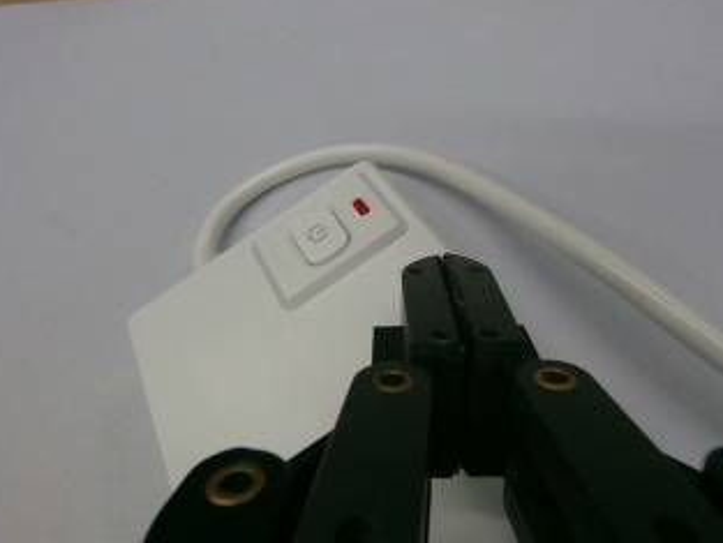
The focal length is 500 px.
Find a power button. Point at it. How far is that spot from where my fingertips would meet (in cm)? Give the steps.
Where the fingertips would meet: at (438, 294), depth ≈ 11.2 cm
Power button: at (319, 236), depth ≈ 13.6 cm
Forward = object depth - fingertip depth = 13.6 - 11.2 = 2.4 cm
Right of the fingertips ≈ -3.0 cm
Down from the fingertips ≈ -1.4 cm
Straight-line distance = √(forward² + right² + down²) = √(2.4² + (-3.0)² + (-1.4)²) = 4.1 cm
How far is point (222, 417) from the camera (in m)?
0.118
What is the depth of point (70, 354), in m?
0.174
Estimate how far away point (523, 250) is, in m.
0.148
